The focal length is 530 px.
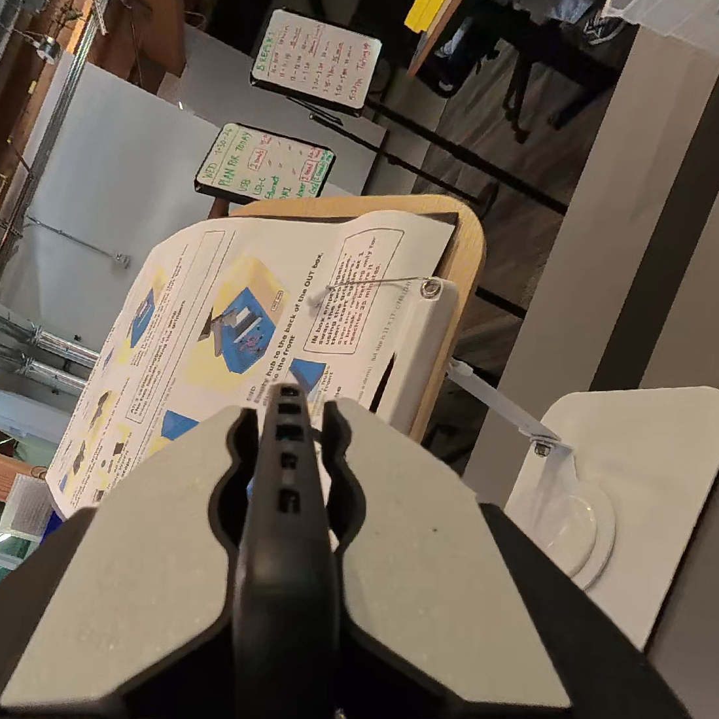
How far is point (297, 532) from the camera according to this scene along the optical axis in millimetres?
70

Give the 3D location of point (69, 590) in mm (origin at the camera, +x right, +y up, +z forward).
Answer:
(-42, -34, 66)

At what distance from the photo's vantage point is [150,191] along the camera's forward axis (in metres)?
4.479

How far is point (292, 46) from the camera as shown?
1.630 m

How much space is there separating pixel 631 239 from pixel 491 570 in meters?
0.474

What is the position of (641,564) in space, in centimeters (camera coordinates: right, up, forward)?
(16.0, -12.4, 31.4)

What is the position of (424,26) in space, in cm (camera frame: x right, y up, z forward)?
(22.9, 132.9, 257.5)

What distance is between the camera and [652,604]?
0.294 metres

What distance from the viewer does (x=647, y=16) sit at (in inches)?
18.62

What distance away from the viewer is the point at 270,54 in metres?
1.610

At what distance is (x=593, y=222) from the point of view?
563mm

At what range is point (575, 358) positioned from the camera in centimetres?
48.1

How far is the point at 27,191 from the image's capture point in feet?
13.280
